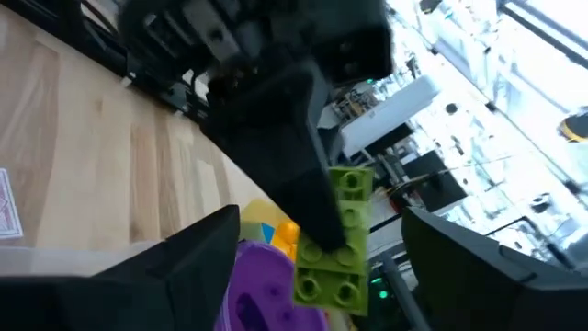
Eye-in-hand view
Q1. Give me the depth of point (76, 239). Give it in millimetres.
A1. That's 297 mm.

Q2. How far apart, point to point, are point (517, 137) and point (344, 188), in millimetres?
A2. About 5228 mm, straight-line.

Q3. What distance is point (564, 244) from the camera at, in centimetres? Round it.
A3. 383 cm.

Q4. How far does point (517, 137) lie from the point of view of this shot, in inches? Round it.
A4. It's roughly 168 in from the lens.

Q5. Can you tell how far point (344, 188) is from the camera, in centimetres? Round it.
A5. Approximately 14 cm.

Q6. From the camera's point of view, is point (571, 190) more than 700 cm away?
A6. nope

